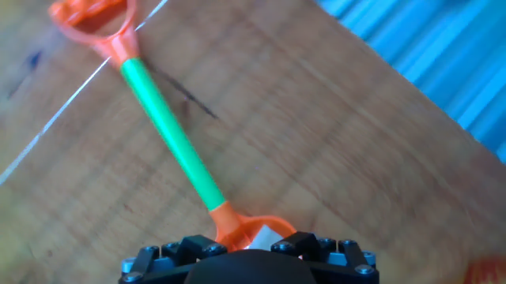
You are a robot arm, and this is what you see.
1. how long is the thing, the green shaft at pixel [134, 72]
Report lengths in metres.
0.169 m.
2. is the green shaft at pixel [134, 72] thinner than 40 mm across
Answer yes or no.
Yes.
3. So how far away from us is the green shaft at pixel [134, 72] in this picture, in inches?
14.0 in.
